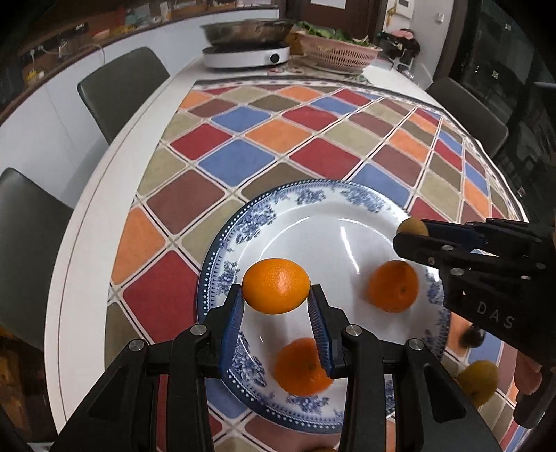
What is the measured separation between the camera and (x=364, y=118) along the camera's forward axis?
306mm

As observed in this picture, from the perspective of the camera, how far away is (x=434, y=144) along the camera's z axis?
29.2 centimetres

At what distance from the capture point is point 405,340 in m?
0.136

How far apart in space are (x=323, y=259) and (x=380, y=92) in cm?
49.6

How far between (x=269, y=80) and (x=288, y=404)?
1.726ft

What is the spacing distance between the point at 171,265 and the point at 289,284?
4.53 inches

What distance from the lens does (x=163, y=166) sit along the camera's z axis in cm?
23.2

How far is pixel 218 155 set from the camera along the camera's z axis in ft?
0.788

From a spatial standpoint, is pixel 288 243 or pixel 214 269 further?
pixel 288 243

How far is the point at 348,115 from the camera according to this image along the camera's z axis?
0.998 ft

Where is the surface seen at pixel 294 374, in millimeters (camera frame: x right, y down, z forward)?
(11, 78, 103)

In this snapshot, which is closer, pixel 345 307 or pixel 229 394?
pixel 229 394

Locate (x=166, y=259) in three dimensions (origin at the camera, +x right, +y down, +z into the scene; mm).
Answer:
(-97, 20, 172)

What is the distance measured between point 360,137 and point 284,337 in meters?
0.277

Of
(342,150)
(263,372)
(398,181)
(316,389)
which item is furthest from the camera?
(342,150)

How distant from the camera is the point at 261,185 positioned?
0.708ft

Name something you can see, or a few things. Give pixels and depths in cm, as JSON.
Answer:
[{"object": "worktop", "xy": [146, 115], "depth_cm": 31.4}, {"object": "patterned mat", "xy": [236, 160], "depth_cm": 23.5}, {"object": "plate", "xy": [243, 223], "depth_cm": 17.7}]

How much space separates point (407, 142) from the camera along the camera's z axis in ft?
0.917
